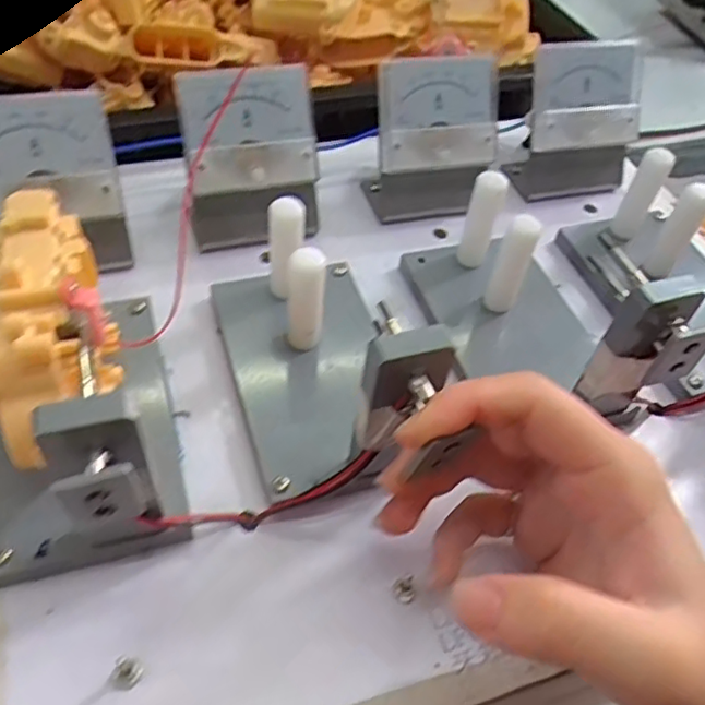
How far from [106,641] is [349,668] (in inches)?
3.25

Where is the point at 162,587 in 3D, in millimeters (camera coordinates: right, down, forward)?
(-67, 83, 235)

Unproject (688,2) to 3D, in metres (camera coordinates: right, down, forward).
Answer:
(0.336, -0.350, 0.666)

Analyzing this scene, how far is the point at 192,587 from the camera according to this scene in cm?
23.6

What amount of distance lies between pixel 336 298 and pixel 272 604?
152 millimetres

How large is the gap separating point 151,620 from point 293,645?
0.162 feet

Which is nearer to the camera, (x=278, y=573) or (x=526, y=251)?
(x=278, y=573)

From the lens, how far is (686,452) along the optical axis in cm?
29.5

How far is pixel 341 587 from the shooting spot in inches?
9.59

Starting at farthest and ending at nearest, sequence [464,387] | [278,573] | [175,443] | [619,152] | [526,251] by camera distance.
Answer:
[619,152]
[526,251]
[175,443]
[278,573]
[464,387]

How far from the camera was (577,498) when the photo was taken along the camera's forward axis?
0.657ft

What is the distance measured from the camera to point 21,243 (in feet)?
0.75

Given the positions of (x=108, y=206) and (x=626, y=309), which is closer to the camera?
(x=626, y=309)

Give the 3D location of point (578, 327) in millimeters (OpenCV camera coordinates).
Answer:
(110, -12, 324)

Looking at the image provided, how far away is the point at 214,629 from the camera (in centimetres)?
22.9

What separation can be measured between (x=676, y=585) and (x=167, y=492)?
0.589 feet

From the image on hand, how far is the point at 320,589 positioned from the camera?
0.24 meters

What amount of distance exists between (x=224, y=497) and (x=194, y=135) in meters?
0.17

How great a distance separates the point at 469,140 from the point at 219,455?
213 mm

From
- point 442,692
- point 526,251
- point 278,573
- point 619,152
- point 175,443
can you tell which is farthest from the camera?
point 619,152

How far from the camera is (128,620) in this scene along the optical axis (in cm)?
22.8

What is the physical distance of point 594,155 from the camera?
395mm

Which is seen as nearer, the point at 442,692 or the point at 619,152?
the point at 442,692
